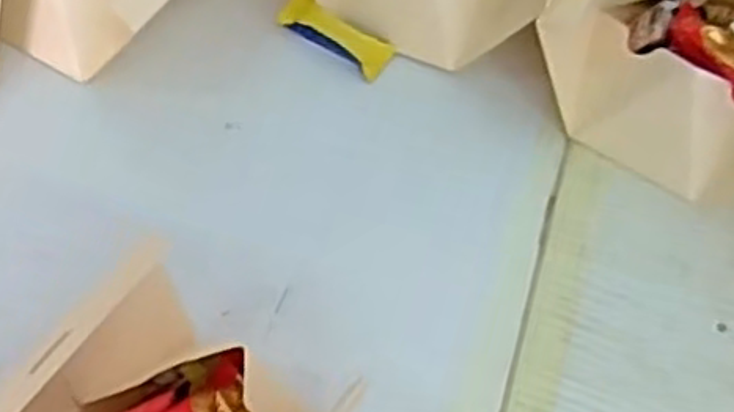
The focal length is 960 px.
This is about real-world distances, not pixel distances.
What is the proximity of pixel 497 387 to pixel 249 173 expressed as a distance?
164 mm

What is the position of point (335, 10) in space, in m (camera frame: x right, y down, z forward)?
(-0.018, -0.110, 0.539)

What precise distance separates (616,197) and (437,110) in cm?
10.3

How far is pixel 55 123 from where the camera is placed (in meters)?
0.488

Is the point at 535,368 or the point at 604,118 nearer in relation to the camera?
the point at 535,368

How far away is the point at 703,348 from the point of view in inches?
18.43

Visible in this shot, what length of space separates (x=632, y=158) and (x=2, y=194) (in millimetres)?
323

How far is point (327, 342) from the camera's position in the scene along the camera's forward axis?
0.445 metres

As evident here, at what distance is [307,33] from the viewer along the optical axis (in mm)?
533

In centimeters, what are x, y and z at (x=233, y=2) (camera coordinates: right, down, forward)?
(-7.5, -11.5, 53.3)

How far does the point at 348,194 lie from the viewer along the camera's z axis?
495 mm

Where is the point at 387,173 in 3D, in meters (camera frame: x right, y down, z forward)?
(0.010, -0.017, 0.503)

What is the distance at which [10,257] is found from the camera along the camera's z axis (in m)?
0.444

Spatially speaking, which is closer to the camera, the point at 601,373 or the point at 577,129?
the point at 601,373

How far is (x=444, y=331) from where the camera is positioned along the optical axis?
455 mm

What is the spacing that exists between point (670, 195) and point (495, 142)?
0.092m

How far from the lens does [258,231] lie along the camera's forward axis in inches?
18.81

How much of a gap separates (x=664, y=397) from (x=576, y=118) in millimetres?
152

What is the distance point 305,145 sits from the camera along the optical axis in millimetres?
506

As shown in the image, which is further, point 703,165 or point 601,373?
point 703,165

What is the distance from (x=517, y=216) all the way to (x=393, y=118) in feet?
0.279
